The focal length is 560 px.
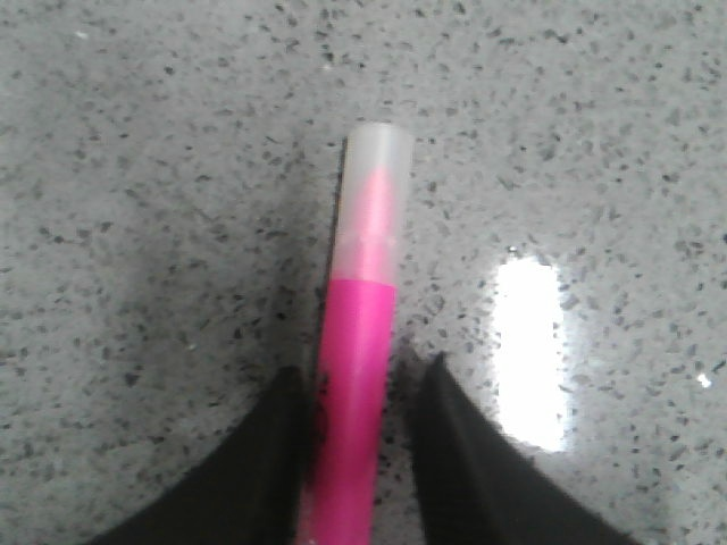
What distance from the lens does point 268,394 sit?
98mm

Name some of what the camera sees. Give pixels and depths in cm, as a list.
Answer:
- pink barrel (354, 421): 10.9 cm

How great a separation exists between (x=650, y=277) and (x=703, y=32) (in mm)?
59

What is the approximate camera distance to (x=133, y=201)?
133mm

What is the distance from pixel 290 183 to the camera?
0.433ft

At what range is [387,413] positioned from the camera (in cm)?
12.3

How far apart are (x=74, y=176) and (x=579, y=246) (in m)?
0.119

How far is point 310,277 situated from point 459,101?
2.13 inches

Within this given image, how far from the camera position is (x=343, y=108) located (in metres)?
0.133

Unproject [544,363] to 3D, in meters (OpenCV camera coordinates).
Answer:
(0.040, 0.025, 0.124)

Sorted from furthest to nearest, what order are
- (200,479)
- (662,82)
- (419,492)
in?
1. (662,82)
2. (419,492)
3. (200,479)

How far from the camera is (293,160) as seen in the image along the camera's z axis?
0.132 meters

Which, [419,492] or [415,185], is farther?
[415,185]

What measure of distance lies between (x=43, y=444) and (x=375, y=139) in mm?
101

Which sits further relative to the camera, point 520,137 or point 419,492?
point 520,137

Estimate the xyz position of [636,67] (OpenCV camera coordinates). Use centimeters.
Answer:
(6.3, -4.2, 13.1)

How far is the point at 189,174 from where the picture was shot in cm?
13.3

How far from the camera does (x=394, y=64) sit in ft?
0.439
